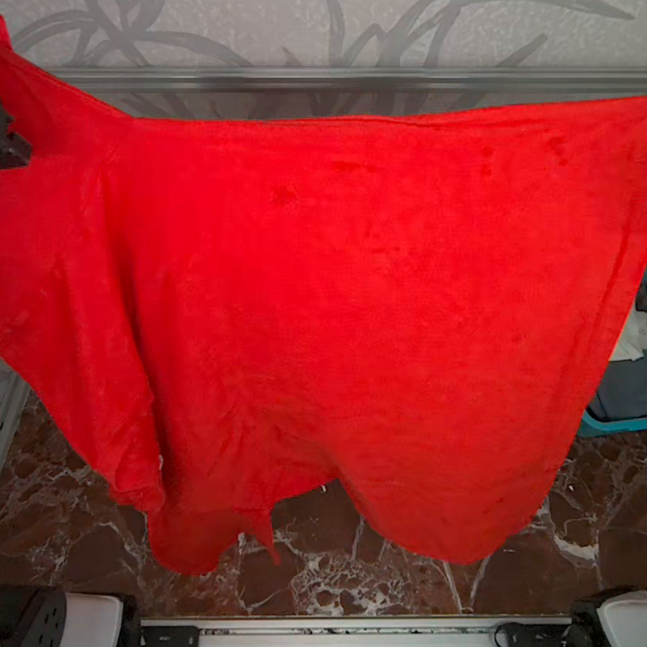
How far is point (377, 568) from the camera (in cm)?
82.6
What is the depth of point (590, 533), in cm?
86.2
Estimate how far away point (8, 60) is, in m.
0.403
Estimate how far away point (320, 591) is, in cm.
80.8
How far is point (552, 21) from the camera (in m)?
0.932
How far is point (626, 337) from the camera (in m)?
0.958
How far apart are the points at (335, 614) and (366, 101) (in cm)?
82.4
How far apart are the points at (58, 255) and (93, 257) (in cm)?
2.6
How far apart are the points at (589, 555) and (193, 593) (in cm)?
57.3
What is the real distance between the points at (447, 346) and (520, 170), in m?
0.150
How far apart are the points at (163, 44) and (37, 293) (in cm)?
65.1
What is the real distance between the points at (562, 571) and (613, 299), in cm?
55.8
